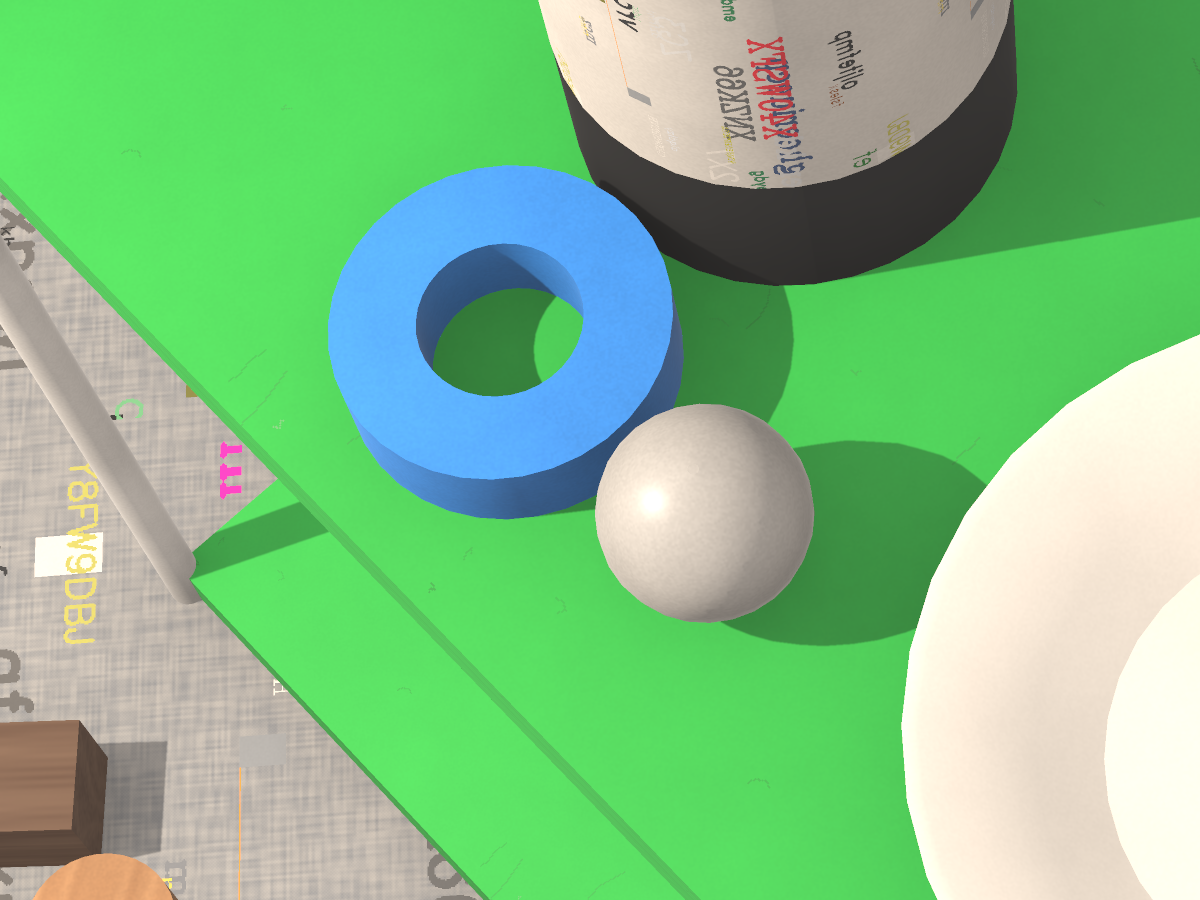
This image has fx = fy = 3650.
1. depth of the ball at (x=704, y=513)
64.4 centimeters
2. depth of the point at (x=991, y=146)
69.8 centimeters
3. depth of the point at (x=596, y=870)
98.8 centimeters
4. depth of the point at (x=617, y=872)
98.7 centimeters
